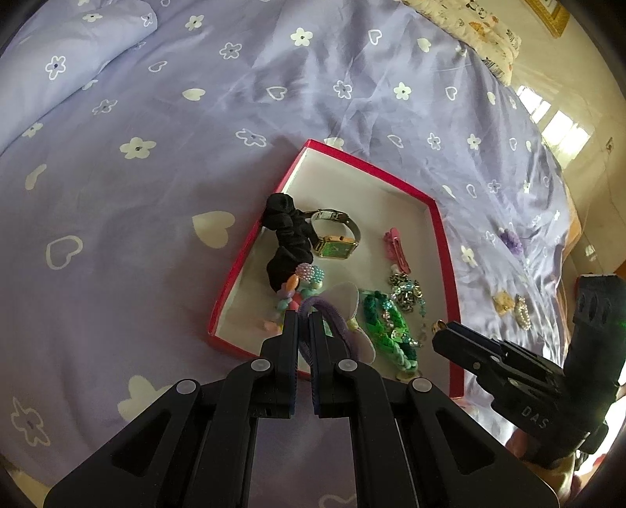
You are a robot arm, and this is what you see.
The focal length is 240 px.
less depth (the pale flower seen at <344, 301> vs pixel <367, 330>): the pale flower seen at <344, 301>
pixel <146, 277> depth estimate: 14.8 cm
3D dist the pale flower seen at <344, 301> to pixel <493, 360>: 10.5 cm
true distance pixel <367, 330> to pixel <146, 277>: 17.8 cm
